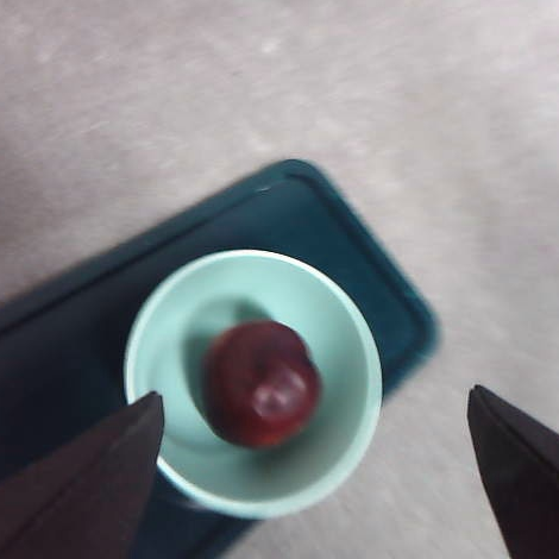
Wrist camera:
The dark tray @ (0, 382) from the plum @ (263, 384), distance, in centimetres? 12.9
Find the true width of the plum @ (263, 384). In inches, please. 2.2
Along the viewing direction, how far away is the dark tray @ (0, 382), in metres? 0.265
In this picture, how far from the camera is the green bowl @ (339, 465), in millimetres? 259
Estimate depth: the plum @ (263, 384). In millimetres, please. 255
